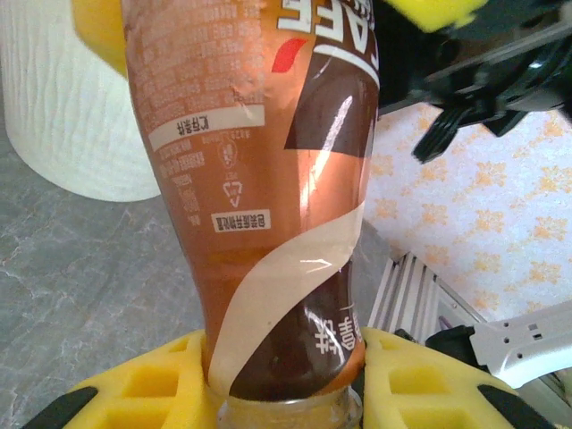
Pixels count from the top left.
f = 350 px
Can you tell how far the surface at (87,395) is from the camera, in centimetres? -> The depth of the surface at (87,395) is 6.2 cm.
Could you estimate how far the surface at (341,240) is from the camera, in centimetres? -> Relative to the camera, the surface at (341,240) sits at a depth of 7.0 cm.
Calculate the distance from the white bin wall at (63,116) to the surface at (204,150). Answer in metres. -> The distance separating the white bin wall at (63,116) and the surface at (204,150) is roughly 0.331 m.
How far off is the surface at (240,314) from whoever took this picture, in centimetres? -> From the lens, the surface at (240,314) is about 6.7 cm away.
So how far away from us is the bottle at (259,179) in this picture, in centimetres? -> From the lens, the bottle at (259,179) is about 6.2 cm away.
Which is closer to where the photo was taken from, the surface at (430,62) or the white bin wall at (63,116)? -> Looking at the surface at (430,62) and the white bin wall at (63,116), the camera sits closer to the surface at (430,62).
